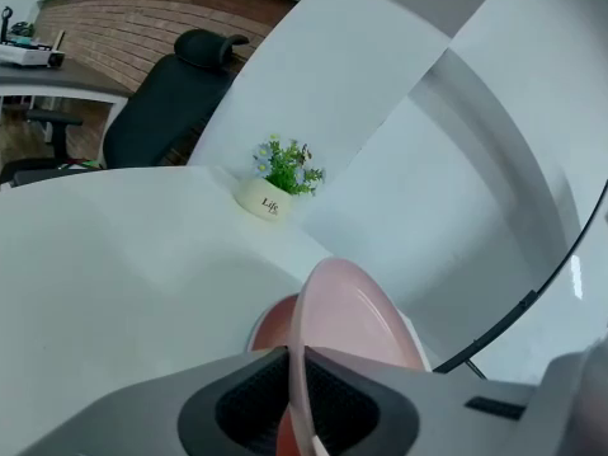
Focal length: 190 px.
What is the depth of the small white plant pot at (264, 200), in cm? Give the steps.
True size ≈ 12.3 cm
Edges: (240, 185), (287, 214)
Size in pixels = sqrt((287 - 240)^2 + (214 - 185)^2) = 55 px
Distance from the camera = focal length * true size / size in pixels = 190 * 12.3 / 55 = 42.5 cm
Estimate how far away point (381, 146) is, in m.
0.573
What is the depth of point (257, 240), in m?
0.344
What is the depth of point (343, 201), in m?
0.675
